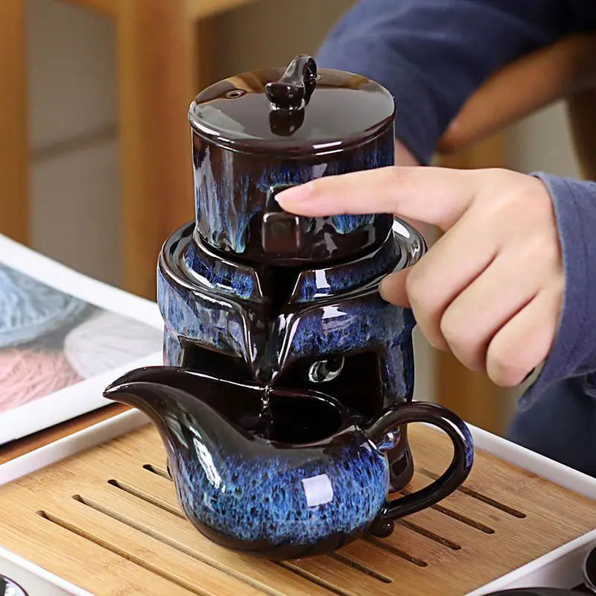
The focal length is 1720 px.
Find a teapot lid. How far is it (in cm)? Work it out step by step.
Pixel: (293, 109)
Opposite edges: (188, 114), (394, 106)
Span in pixels = √((394 − 188)² + (114 − 106)²) = 206 px
Actual span ≈ 8.3 cm
Distance from the camera = focal length × actual span ÷ span in pixels = 1720 × 8.3 ÷ 206 = 69.3 cm
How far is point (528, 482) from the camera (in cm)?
75.8
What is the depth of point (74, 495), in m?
0.745
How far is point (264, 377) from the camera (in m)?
0.697
